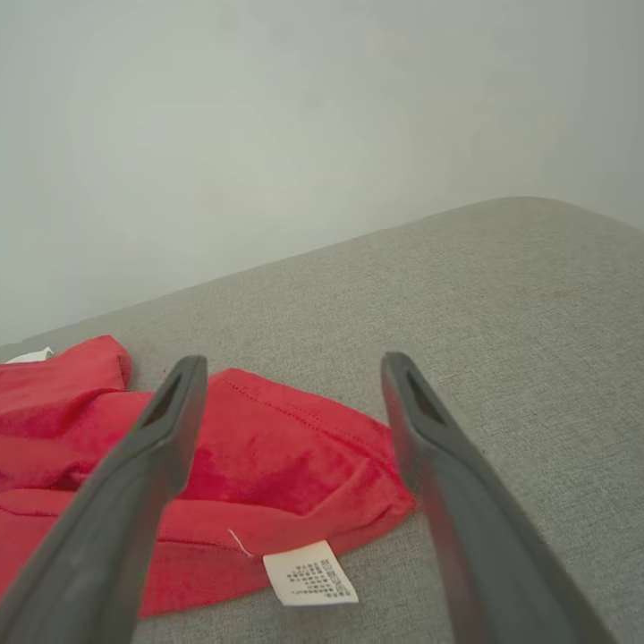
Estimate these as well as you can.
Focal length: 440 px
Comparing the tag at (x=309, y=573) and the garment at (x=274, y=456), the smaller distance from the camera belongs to the tag.
